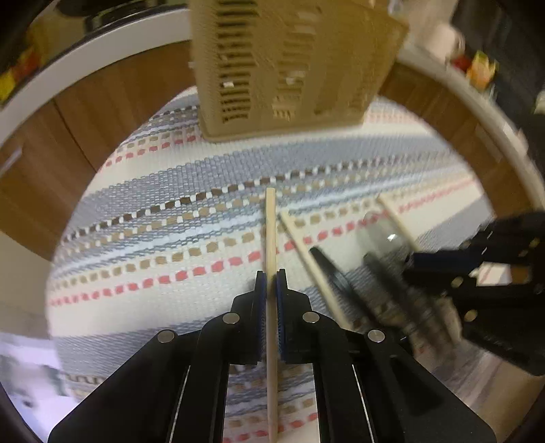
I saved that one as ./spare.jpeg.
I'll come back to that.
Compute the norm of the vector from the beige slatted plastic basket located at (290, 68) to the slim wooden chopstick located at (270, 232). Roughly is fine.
About 126mm.

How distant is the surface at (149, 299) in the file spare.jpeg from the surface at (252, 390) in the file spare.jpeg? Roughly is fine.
About 91mm.

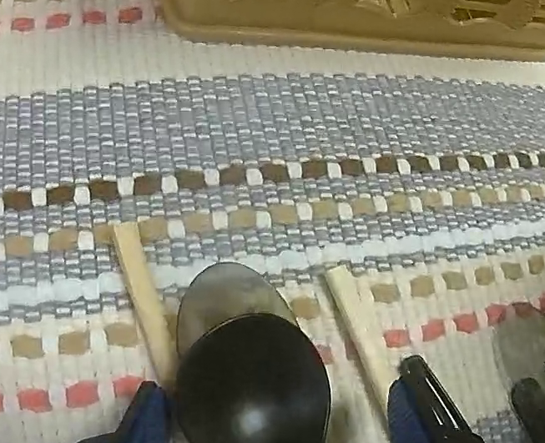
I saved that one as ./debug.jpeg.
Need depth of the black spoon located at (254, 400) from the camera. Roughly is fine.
About 108mm.

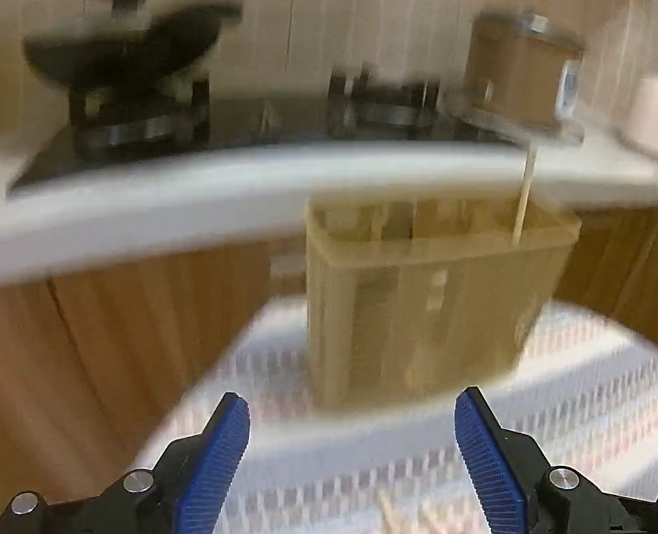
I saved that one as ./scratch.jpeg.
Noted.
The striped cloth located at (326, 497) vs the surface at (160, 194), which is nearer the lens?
The striped cloth located at (326, 497).

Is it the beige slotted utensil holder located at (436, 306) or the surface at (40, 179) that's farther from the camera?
The surface at (40, 179).

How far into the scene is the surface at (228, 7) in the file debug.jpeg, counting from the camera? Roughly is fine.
About 161mm.

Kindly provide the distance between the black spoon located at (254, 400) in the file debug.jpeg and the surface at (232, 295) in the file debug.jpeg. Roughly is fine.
About 33mm.

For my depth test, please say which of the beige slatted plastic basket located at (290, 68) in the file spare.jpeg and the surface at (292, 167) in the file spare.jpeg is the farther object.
The surface at (292, 167) in the file spare.jpeg.

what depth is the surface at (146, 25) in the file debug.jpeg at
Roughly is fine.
About 170mm.

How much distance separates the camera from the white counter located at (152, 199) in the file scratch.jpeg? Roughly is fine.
About 335mm.

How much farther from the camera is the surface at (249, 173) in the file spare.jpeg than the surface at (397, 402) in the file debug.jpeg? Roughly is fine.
62mm.

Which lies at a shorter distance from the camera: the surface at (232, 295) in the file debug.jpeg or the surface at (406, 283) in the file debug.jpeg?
The surface at (232, 295) in the file debug.jpeg.

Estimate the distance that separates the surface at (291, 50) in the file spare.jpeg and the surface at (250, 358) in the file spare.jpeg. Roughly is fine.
About 179mm.

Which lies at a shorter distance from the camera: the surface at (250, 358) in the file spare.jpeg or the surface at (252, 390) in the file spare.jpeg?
The surface at (250, 358) in the file spare.jpeg.

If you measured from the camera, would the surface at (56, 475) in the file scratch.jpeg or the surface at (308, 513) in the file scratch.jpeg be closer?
The surface at (308, 513) in the file scratch.jpeg.

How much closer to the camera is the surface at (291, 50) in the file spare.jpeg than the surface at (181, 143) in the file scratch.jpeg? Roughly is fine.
349mm.

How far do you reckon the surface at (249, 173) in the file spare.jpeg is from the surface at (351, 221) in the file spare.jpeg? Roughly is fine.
About 92mm.

